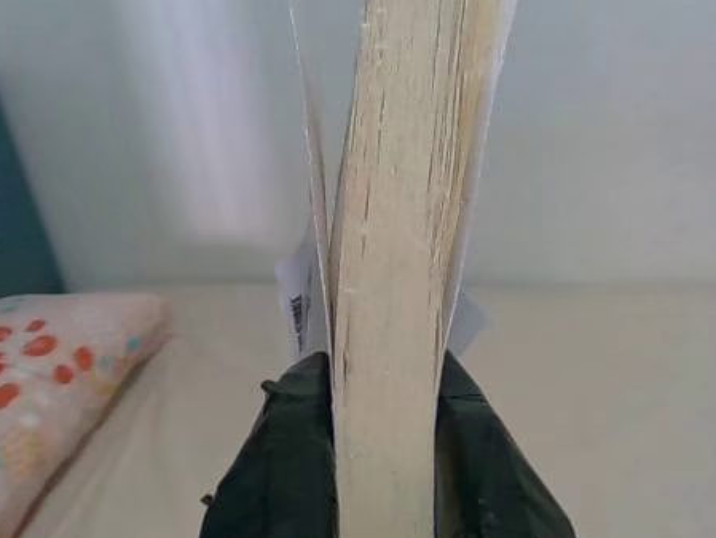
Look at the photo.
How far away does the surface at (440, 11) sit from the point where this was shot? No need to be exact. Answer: around 103 millimetres
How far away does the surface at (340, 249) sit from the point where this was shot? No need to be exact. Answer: around 94 millimetres
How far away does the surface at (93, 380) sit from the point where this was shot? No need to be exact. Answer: around 732 millimetres
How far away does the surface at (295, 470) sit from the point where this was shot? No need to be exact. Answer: around 69 millimetres
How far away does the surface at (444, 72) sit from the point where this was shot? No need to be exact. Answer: around 102 millimetres
